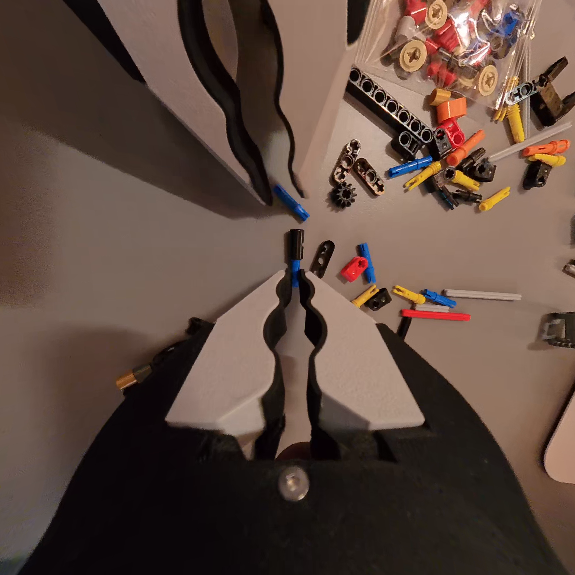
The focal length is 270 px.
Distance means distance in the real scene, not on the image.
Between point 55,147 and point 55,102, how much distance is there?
19mm

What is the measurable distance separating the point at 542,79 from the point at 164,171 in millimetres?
205

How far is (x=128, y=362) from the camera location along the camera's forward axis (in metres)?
0.153

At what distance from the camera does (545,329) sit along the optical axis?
0.183 meters

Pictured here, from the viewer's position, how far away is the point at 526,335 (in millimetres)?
182

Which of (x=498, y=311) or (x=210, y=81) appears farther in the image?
(x=498, y=311)

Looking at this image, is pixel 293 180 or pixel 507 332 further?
pixel 507 332

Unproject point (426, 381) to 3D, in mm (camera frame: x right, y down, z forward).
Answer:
(39, 26, 72)

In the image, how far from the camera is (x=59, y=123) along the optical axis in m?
0.131

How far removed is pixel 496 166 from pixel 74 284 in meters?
0.246

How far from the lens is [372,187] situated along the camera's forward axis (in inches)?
5.87

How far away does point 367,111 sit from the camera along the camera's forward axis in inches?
5.72

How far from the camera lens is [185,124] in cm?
10.1

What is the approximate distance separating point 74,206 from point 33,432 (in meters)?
0.128

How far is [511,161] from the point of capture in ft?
0.522

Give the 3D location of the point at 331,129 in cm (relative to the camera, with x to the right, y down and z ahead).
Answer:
(1.6, -5.8, 10.0)

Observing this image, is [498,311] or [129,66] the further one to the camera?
[498,311]

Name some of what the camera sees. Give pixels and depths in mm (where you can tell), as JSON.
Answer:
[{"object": "table", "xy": [98, 255], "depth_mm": 142}, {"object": "black tube-shaped connector", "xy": [296, 244], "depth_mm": 147}, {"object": "short blue plastic pin", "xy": [295, 270]}]
